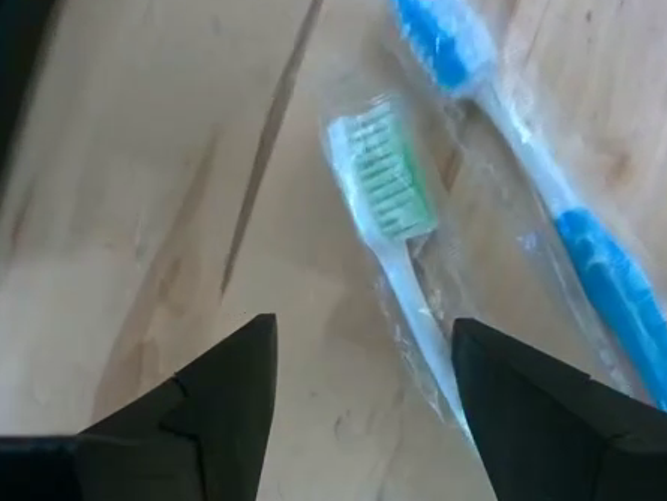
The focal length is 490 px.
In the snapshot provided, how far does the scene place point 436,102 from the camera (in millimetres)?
120

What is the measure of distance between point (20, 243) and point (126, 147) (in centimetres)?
3.8

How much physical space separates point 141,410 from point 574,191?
0.344 feet

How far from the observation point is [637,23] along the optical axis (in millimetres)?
118

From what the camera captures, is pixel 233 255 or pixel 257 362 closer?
pixel 257 362

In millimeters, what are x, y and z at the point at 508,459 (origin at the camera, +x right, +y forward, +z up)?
(29, 82, -35)

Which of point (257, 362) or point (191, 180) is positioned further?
point (191, 180)

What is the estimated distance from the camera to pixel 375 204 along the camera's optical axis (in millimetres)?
114

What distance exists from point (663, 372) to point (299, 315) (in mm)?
87

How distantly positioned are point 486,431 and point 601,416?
2.9 cm

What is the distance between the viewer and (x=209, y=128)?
0.121m

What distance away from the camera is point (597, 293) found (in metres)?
0.116

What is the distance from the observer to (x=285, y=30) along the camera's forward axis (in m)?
0.120

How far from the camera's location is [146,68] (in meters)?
0.121

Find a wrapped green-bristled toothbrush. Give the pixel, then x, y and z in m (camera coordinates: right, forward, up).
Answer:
[387, 203], at (0.012, 0.113, 0.011)

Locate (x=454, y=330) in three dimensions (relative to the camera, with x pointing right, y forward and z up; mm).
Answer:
(26, 104, -17)

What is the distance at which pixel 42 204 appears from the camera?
0.123 meters
